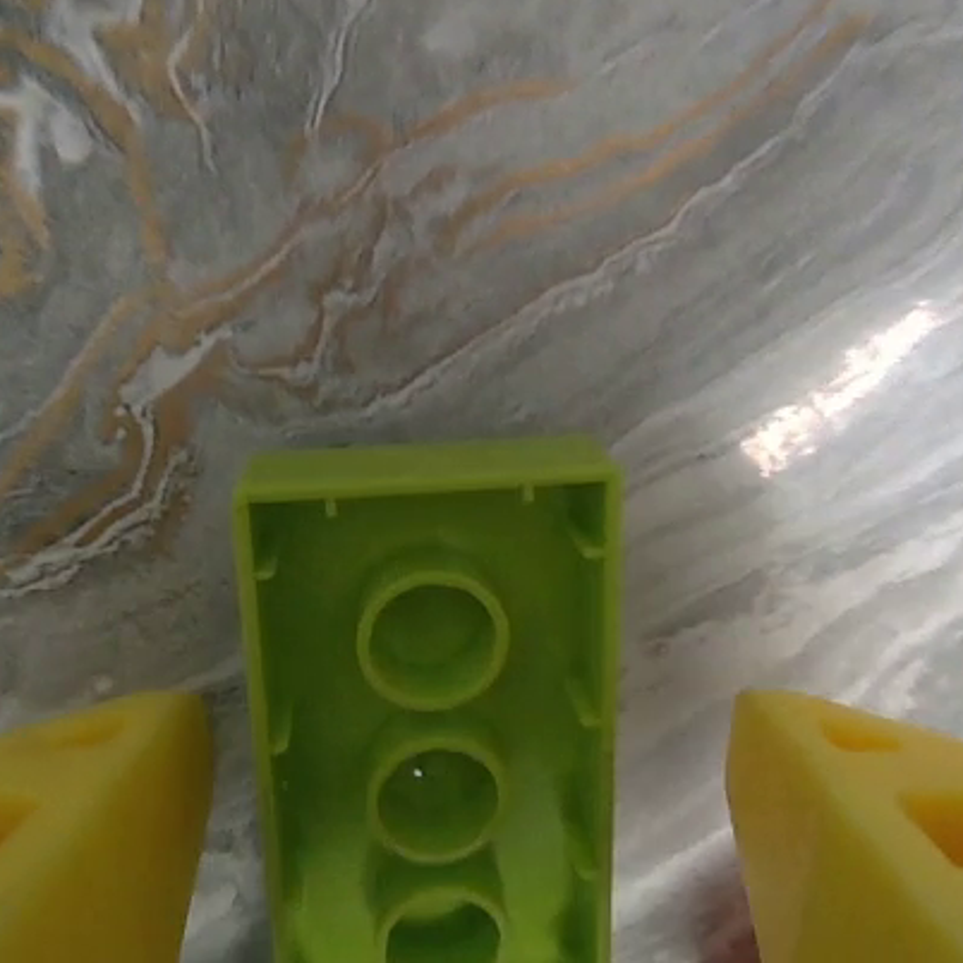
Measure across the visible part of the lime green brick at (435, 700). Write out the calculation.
Physical span: about 3.1 cm
Endpoints: (252, 700), (614, 700)
Span in pixels = 614 - 252 = 362 px
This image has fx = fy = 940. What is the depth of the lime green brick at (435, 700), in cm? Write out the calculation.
Depth = focal length * physical span / span in pixels = 940 * 3.1 / 362 = 8.0 cm
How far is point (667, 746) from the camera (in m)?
0.101
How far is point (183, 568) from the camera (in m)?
0.090
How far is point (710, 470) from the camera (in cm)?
9.3
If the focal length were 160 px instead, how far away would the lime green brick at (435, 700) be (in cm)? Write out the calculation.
Depth = focal length * physical span / span in pixels = 160 * 3.1 / 362 = 1.4 cm
